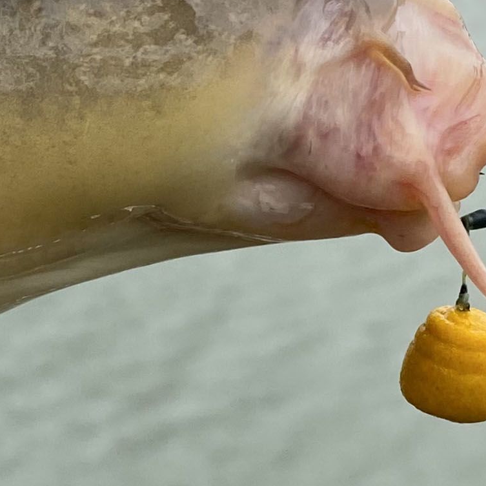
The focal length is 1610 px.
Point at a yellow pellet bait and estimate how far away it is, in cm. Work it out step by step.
Location: (459, 364)
Edges: (449, 420), (465, 288)
Size in the image = √((465 − 449)² + (420 − 288)²) = 133 px
Physical size ≈ 1.7 cm
Depth = focal length × physical size / size in the image = 1610 × 1.7 / 133 = 20.6 cm
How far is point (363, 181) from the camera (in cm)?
17.8
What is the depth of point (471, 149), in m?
0.180
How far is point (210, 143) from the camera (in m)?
0.178
